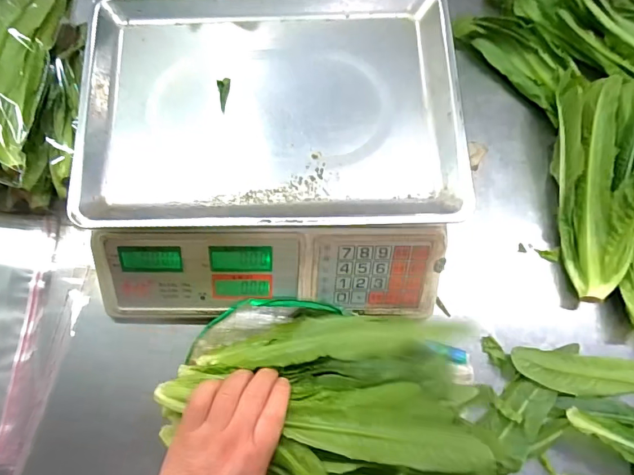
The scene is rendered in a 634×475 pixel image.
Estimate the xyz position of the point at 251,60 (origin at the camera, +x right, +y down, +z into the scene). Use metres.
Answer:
(-0.065, -0.168, 0.428)

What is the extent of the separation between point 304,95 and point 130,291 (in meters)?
0.254

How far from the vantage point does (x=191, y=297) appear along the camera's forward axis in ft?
1.388

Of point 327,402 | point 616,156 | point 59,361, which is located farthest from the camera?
point 616,156

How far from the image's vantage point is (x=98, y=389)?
1.339 ft

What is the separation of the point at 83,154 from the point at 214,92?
0.133 meters

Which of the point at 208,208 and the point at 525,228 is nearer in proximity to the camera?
the point at 208,208

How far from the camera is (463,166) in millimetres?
400

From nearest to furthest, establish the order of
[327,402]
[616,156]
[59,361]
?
[327,402] → [59,361] → [616,156]

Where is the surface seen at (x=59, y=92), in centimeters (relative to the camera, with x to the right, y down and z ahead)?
(-27.2, -15.3, 44.3)

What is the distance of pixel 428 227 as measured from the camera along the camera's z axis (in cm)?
40.6

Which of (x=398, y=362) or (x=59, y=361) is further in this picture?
(x=59, y=361)

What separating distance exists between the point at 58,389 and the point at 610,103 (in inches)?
25.18

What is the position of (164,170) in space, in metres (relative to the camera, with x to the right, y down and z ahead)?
(-0.137, -0.060, 0.382)

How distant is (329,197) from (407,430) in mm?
199

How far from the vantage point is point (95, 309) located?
43.0 centimetres

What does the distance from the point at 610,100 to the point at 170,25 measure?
1.500 feet

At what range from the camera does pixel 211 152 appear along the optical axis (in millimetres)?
397

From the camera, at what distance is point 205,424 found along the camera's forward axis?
324 millimetres

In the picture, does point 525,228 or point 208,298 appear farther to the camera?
point 525,228

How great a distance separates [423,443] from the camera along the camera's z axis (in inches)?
12.50

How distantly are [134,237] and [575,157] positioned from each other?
0.460 meters

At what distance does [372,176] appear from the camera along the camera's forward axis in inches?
15.85
